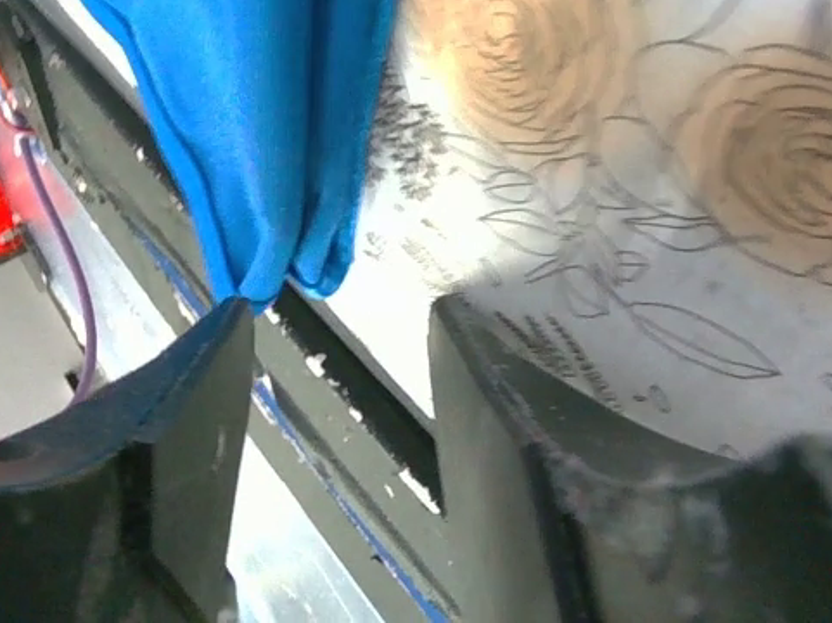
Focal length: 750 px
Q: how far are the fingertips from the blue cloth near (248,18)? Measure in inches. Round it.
Roughly 2 inches
